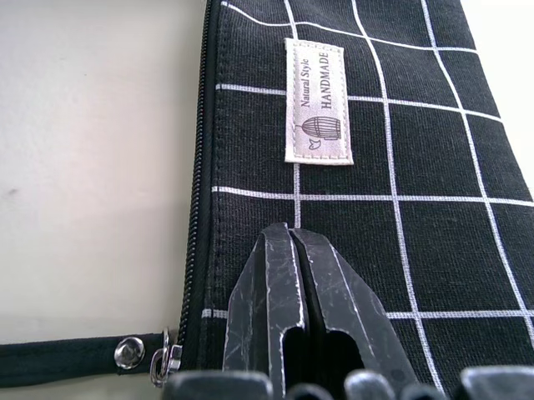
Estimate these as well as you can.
Input: Does the small white label at pixel [316, 101] fit in 5 cm of space side to side?
Output: yes
